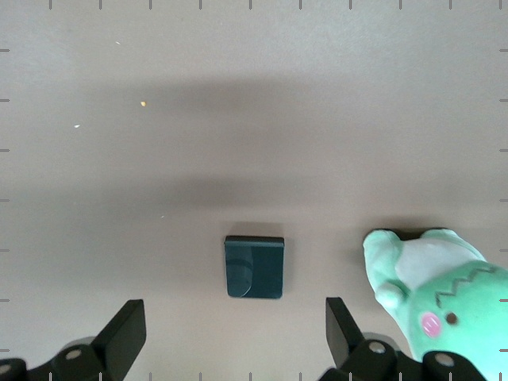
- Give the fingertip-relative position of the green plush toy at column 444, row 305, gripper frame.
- right: 148 mm; down: 29 mm; forward: 52 mm
